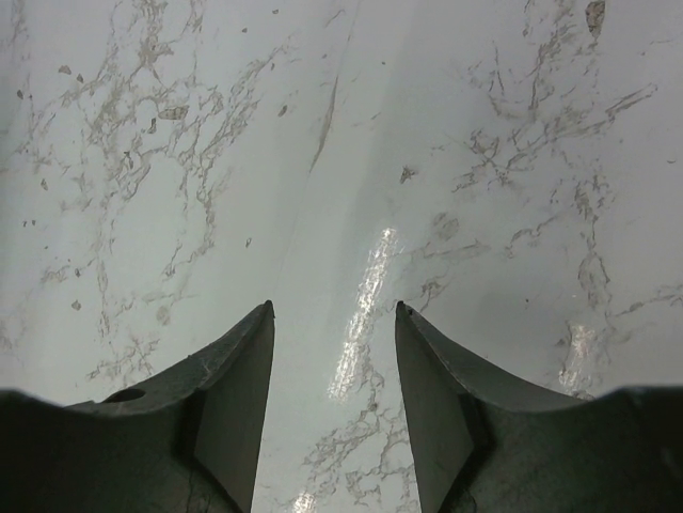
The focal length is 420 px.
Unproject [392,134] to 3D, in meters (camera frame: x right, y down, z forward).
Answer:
(0.027, -0.062, 0.211)

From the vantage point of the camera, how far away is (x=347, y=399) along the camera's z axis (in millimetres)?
222

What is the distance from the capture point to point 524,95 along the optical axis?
0.606ft

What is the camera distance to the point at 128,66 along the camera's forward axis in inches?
11.56

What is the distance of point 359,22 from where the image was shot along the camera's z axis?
0.219m

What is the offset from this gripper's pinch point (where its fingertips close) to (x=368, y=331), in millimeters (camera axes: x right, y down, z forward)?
(17, 18, 68)

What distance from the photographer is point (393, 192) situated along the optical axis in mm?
211

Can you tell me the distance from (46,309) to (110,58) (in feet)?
0.668

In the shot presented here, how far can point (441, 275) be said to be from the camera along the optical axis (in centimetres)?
20.1

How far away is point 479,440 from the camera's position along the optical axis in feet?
0.203

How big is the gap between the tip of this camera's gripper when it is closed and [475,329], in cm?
8.1

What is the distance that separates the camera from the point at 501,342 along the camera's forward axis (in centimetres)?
19.0

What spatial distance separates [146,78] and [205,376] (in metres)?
0.271

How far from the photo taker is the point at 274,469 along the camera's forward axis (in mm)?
242

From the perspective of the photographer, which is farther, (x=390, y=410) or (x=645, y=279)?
(x=390, y=410)

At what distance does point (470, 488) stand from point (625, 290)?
141mm

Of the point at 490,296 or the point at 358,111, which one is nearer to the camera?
the point at 490,296

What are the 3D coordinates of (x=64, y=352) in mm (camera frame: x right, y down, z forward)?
(-217, 75, 326)

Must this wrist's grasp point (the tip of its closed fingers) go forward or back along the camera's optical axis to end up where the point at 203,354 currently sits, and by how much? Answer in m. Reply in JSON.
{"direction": "back", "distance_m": 0.050}

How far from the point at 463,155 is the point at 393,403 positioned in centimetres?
12.7

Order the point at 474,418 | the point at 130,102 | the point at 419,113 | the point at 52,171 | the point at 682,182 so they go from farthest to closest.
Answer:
the point at 52,171, the point at 130,102, the point at 419,113, the point at 682,182, the point at 474,418

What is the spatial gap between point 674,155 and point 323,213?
0.510 feet

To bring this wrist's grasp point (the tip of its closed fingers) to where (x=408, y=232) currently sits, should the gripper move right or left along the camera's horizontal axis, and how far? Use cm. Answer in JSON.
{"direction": "right", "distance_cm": 3.6}

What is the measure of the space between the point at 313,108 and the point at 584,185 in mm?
140

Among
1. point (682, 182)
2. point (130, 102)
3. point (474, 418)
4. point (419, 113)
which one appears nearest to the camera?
point (474, 418)

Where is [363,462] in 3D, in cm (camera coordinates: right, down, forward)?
(1.3, 10.8, 21.8)

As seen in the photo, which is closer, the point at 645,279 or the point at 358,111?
the point at 645,279
